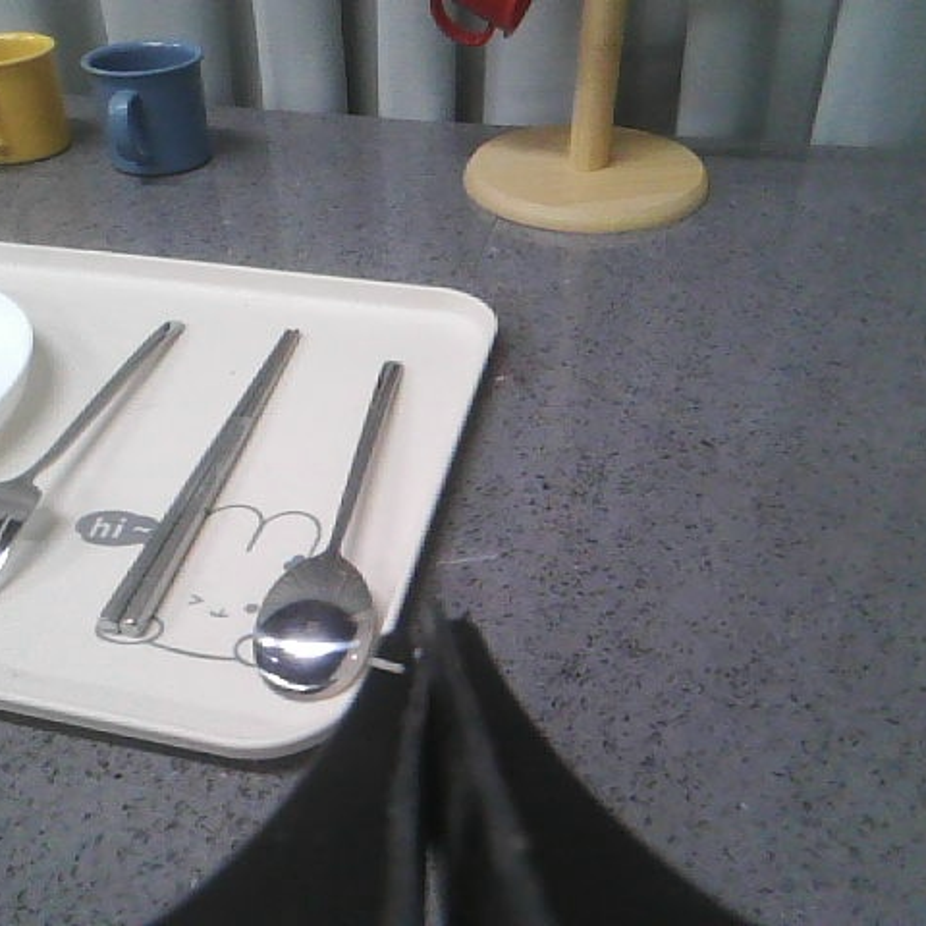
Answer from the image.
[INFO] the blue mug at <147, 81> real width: 64mm.
